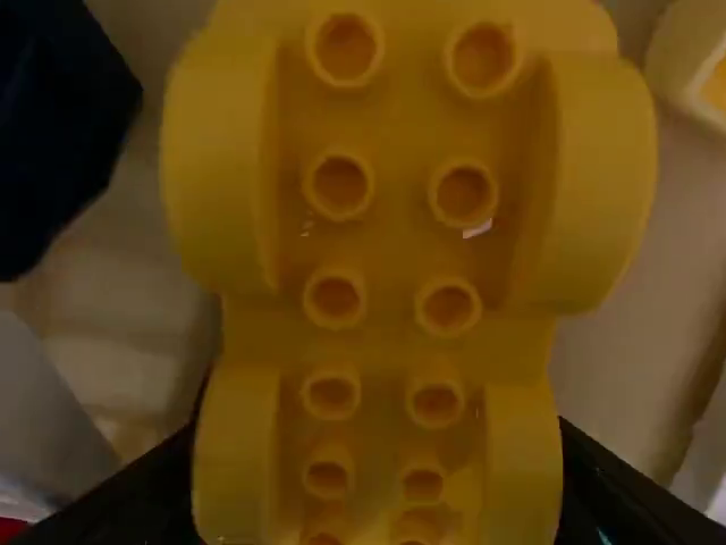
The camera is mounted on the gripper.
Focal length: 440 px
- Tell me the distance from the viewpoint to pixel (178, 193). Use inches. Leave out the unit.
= 2.0
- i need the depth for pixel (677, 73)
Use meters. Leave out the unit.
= 0.067
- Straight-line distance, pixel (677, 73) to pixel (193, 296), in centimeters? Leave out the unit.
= 9.4
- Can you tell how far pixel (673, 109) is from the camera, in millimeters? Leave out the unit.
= 74
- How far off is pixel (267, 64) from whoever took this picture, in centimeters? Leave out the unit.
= 4.9
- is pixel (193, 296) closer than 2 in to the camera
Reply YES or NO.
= NO
